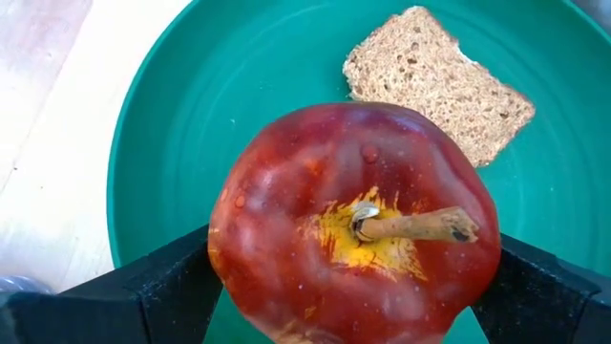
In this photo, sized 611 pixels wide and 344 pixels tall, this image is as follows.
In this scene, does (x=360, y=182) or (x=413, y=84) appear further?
(x=413, y=84)

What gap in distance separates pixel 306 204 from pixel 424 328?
0.143ft

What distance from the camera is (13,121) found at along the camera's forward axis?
183 millimetres

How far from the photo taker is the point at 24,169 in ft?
0.576

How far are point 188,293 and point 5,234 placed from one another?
162 millimetres

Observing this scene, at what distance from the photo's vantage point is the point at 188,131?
0.533ft

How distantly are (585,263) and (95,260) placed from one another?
261 millimetres

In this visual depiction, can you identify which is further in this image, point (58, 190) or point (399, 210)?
point (58, 190)

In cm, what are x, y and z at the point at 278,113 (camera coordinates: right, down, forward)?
(-1.7, -3.6, 17.9)

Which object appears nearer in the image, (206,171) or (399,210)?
(399,210)

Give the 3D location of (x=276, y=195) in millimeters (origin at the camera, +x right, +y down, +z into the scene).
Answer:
(-8, 5, 79)

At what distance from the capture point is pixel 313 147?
8.1 cm

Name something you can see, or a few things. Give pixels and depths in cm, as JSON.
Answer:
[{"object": "green plate", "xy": [191, 114], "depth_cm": 16.4}, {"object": "red apple", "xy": [353, 225], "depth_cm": 7.9}]

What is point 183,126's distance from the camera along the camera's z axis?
16.1 cm

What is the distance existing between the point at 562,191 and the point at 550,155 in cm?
2.2

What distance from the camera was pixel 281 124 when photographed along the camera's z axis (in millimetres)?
88

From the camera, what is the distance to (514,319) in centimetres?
7.4

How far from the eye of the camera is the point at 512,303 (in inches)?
2.94
